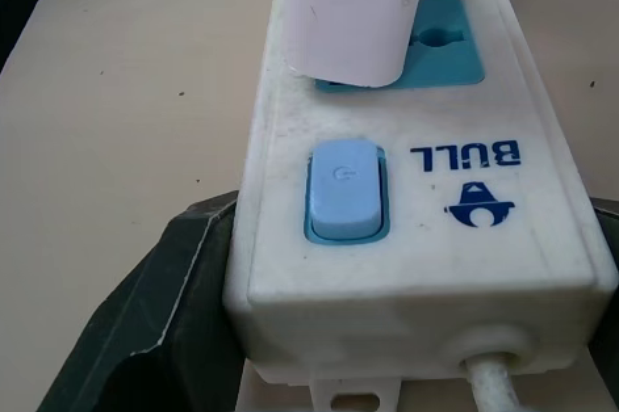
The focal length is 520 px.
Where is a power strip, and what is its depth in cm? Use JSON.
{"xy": [490, 260], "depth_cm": 7.1}
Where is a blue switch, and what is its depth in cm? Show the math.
Position in the image: (343, 197)
Edge pixels: (309, 189), (380, 189)
Span in pixels = 380 - 309 = 71 px
Real span ≈ 1.1 cm
Depth = focal length · real span / span in pixels = 520 · 1.1 / 71 = 8.1 cm
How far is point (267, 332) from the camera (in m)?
0.074
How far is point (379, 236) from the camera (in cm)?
7.5
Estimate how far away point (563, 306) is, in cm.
7.1
